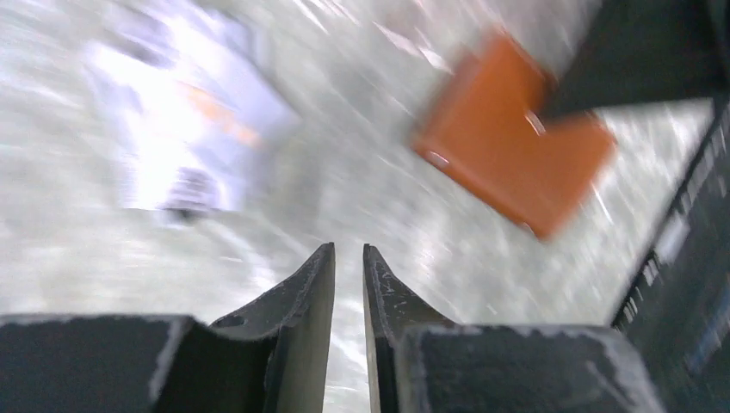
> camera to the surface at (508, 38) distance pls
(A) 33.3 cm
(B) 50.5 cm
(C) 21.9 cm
C
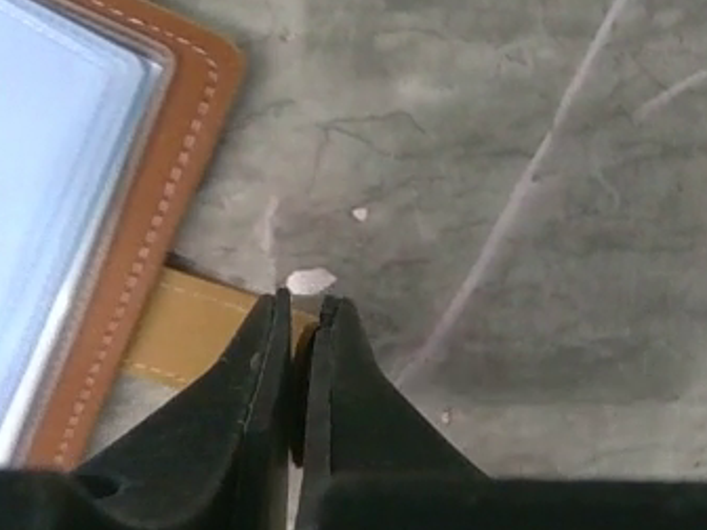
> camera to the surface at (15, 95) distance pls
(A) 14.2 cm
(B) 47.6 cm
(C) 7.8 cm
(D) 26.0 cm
A
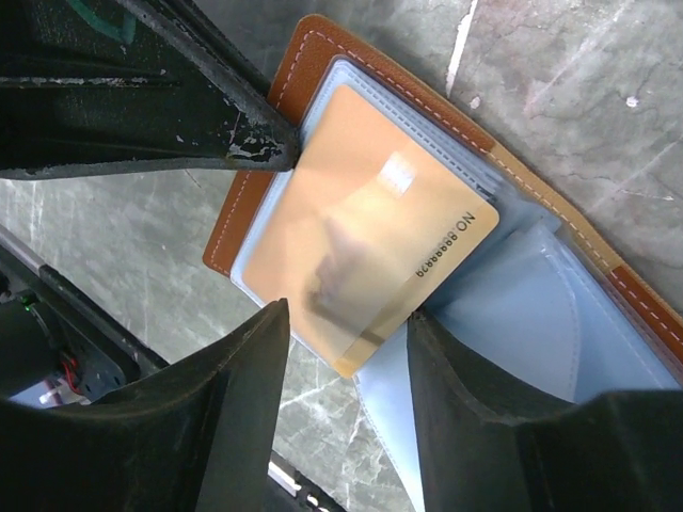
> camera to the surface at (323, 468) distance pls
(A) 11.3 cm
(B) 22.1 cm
B
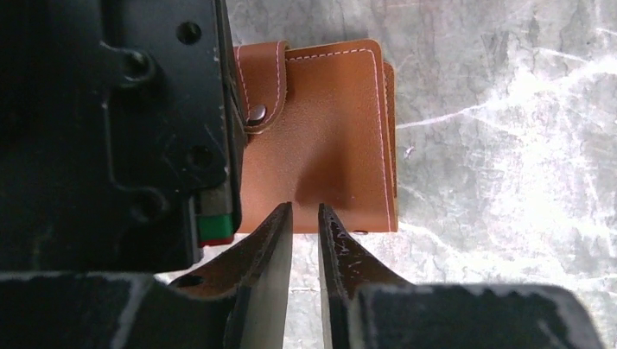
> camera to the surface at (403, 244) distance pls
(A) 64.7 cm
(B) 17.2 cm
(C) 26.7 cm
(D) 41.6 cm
B
